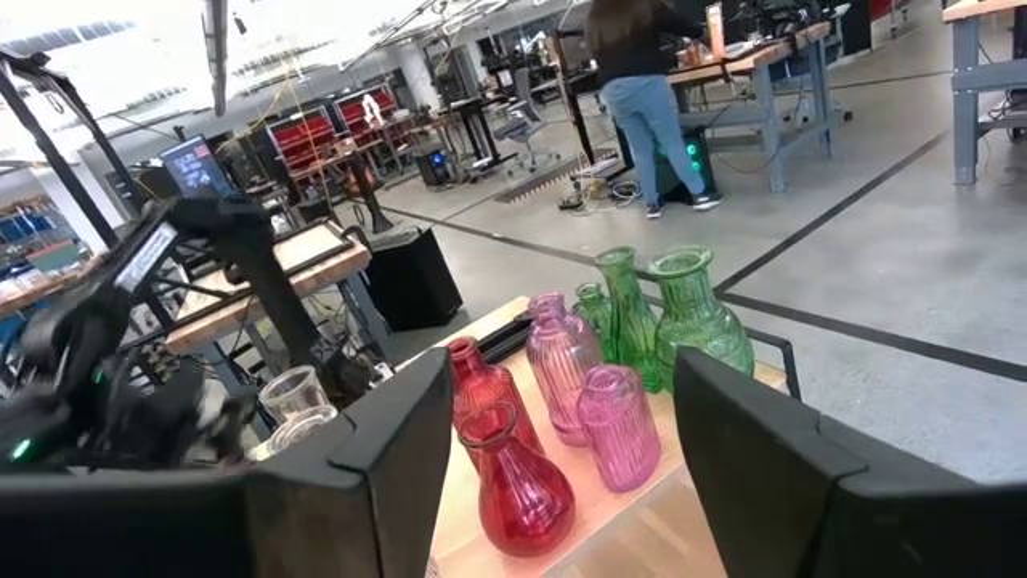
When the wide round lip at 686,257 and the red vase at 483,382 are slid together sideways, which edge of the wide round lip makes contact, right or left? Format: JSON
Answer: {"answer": "left"}
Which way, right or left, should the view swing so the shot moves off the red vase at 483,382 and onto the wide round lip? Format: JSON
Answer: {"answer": "right"}
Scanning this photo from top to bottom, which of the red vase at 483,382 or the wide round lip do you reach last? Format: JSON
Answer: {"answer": "the red vase"}
